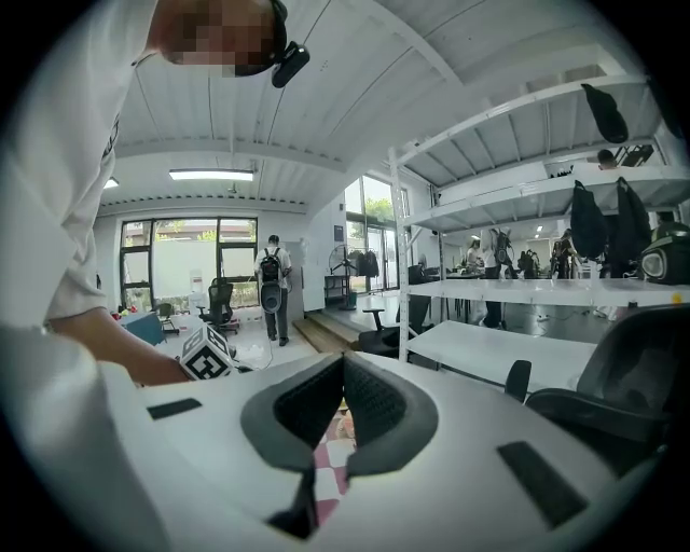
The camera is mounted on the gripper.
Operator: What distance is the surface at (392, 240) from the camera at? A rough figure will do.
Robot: Estimated at 5.85 meters.
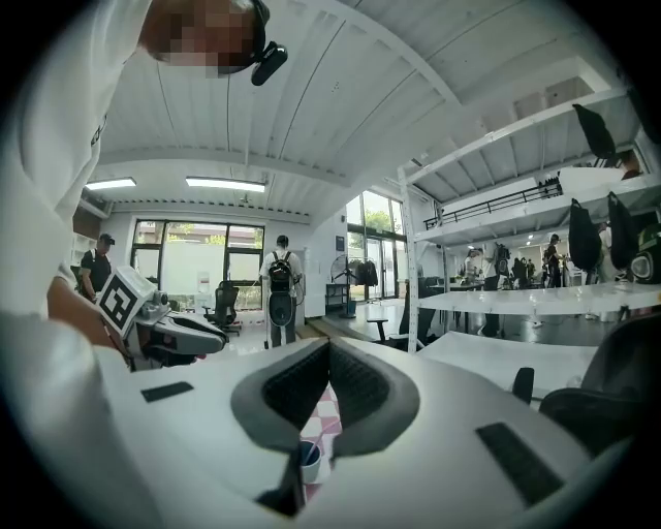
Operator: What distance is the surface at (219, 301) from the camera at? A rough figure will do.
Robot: Estimated at 2.34 meters.
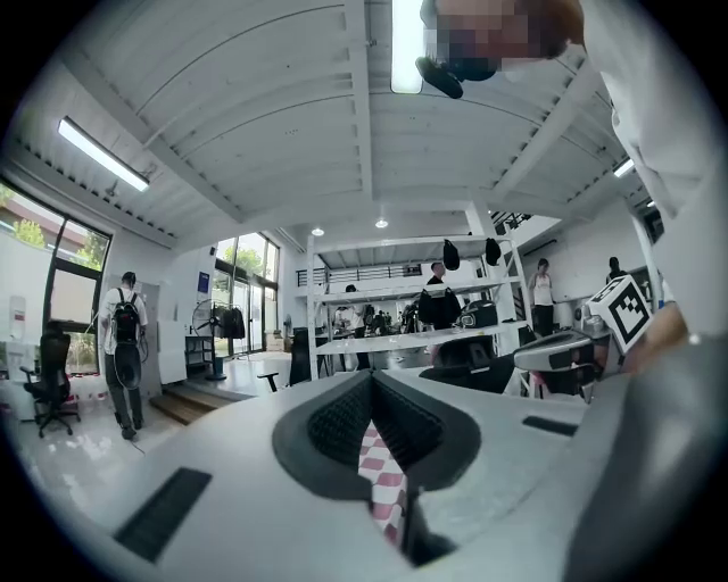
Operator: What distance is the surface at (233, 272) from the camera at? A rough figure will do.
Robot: Estimated at 4.16 meters.
